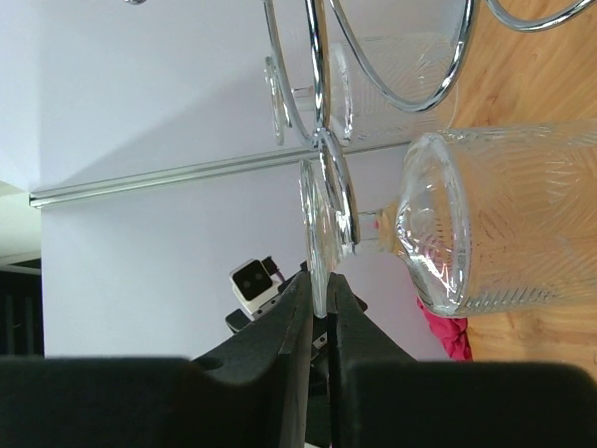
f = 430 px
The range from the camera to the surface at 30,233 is 69in.
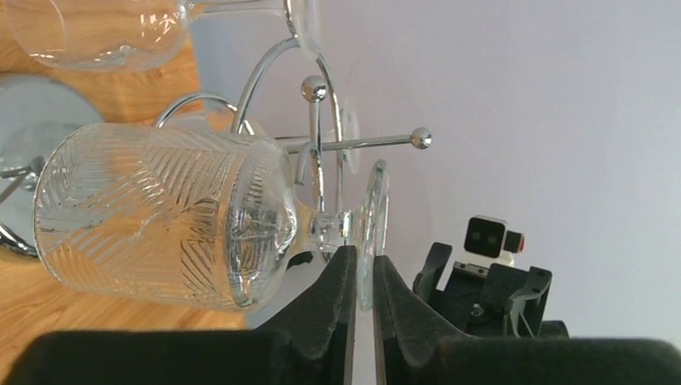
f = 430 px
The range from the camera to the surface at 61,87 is 14in.
